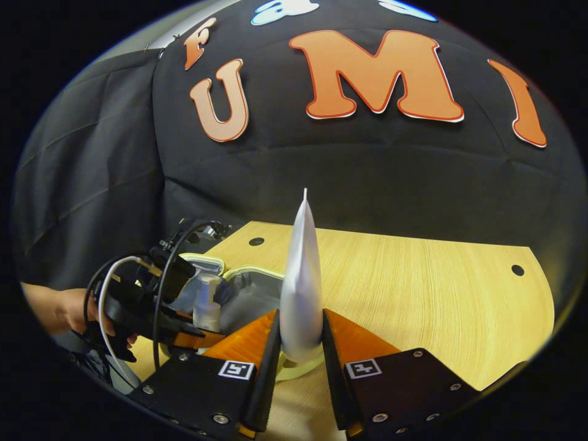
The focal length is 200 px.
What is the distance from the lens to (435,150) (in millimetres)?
362

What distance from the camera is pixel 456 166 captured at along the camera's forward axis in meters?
0.358

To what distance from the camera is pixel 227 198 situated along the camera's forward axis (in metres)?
0.739

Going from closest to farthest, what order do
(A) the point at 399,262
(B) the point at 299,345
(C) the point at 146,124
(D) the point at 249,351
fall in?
1. (D) the point at 249,351
2. (B) the point at 299,345
3. (A) the point at 399,262
4. (C) the point at 146,124

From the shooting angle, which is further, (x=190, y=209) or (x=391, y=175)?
(x=190, y=209)

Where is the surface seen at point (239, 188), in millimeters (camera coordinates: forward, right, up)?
(697, -193, 131)

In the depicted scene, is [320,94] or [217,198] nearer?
[320,94]

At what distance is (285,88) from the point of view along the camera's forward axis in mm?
413

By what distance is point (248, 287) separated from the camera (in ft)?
1.409

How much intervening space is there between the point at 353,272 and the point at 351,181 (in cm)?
26.8

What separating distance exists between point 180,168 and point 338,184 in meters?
0.624

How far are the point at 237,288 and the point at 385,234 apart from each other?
1.521ft

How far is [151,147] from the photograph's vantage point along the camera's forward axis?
24.98 inches

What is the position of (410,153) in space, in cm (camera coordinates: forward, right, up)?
(39.9, 27.0, 18.6)

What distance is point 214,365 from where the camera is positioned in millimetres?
62

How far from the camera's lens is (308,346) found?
10.4cm

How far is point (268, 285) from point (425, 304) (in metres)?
0.342

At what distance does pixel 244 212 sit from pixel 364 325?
0.623 m

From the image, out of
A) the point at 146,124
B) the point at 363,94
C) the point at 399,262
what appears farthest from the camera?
the point at 146,124

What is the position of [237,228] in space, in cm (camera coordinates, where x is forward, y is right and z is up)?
(80.1, -22.9, -3.4)

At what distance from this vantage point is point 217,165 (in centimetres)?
65.4

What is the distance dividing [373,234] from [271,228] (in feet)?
1.205
